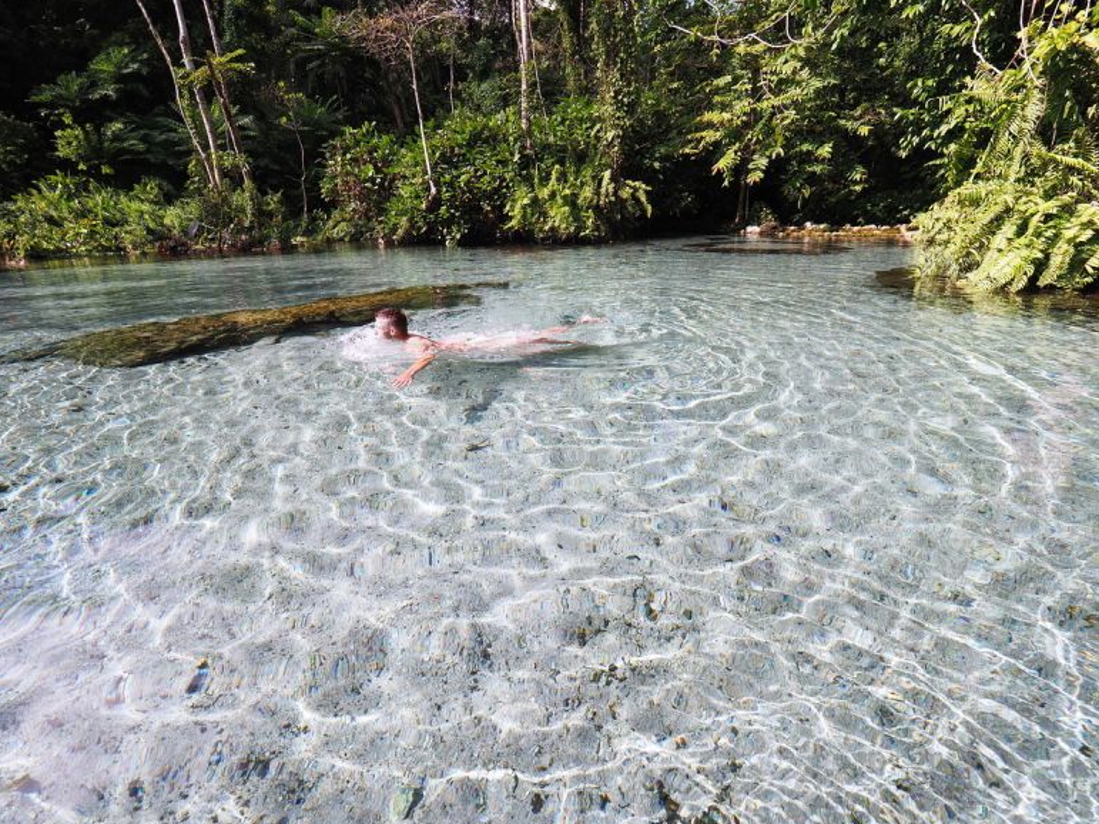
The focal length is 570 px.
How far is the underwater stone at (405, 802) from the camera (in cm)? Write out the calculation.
Opposite edges: (418, 783), (395, 820)
True size ≈ 11.4 cm
Size in pixels = √((418 − 395)² + (820 − 783)²) = 44 px
Distance from the camera = focal length × true size ÷ size in pixels = 570 × 11.4 ÷ 44 = 147.7 cm
